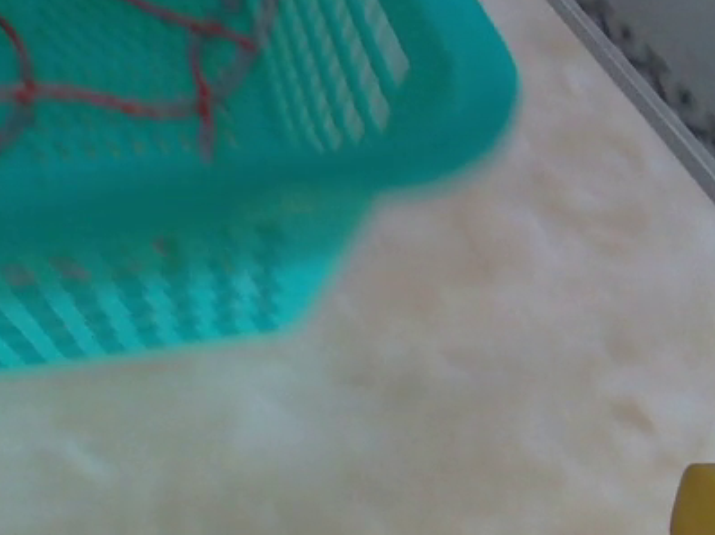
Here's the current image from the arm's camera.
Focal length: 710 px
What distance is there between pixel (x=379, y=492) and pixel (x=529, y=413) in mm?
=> 52 mm or so.
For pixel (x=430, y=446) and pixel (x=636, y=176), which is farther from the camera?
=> Pixel (x=636, y=176) is deeper.
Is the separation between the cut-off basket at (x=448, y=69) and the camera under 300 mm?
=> yes
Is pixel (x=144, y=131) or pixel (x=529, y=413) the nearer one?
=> Pixel (x=529, y=413) is in front.
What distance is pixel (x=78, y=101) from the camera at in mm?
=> It's 274 mm away.
